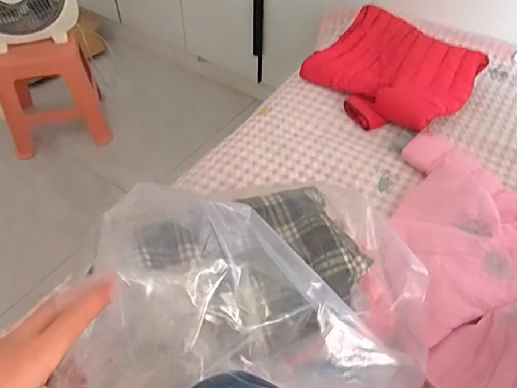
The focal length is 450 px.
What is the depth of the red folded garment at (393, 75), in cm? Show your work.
Endpoints: (314, 52), (454, 113)
Actual span: about 37.5 cm
Apparent span = sqrt((454 - 314)^2 + (113 - 52)^2) = 153 px
Distance = focal length * actual span / apparent span = 450 * 37.5 / 153 = 110.3 cm
